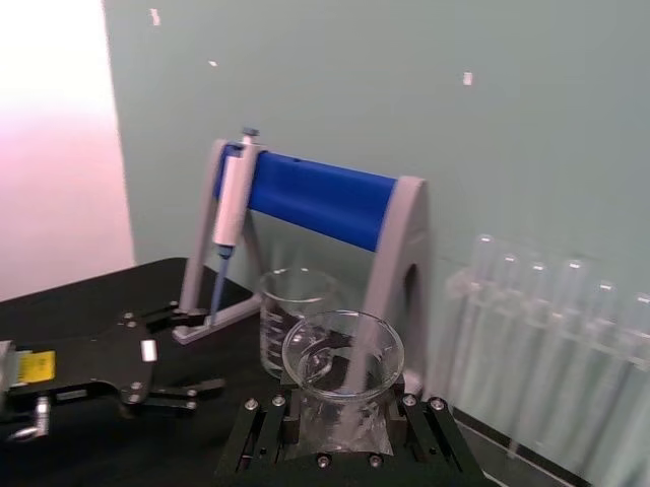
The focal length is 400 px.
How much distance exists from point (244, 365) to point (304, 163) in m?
0.27

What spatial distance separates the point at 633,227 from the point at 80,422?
545 mm

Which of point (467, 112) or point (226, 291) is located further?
point (226, 291)

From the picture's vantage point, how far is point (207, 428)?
0.41m

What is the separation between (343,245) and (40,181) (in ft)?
2.32

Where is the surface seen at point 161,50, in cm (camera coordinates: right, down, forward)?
(-29.1, -35.1, 71.8)

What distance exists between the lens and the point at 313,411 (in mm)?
140

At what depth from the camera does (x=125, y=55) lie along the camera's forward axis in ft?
2.68

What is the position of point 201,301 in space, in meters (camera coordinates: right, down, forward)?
(-0.195, 0.094, 0.642)

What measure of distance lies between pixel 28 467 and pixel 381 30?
1.791 feet

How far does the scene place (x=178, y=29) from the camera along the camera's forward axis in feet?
2.19

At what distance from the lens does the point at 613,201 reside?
32.1 cm

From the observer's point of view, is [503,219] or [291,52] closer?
[503,219]

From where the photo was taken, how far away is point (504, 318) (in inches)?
16.02

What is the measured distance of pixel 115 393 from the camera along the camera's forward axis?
304mm

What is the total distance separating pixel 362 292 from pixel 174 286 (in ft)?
1.15

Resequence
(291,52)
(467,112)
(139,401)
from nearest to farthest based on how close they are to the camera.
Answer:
1. (139,401)
2. (467,112)
3. (291,52)

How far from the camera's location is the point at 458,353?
0.45 metres

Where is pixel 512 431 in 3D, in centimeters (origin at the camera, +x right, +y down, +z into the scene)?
(20.5, 20.3, 42.8)

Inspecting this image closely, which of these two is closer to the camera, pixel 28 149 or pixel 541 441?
pixel 541 441

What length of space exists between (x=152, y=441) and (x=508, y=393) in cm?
36.9

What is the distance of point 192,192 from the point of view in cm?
76.5

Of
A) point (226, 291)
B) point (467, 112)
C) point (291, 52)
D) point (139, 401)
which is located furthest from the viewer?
point (226, 291)
